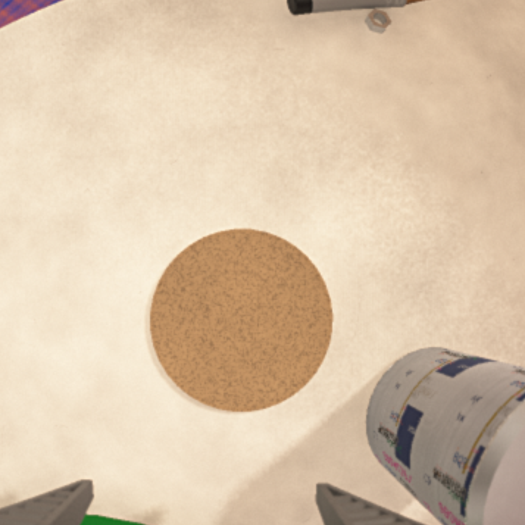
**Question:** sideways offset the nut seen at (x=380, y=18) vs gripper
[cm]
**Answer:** Right by 9.8 centimeters.

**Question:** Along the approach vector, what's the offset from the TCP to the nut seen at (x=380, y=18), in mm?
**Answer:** 78 millimeters.

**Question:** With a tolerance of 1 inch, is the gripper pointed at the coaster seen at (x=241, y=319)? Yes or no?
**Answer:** No.

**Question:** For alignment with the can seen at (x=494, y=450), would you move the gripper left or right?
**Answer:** Right.

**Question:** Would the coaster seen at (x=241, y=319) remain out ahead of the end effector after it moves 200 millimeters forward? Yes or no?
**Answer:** No.

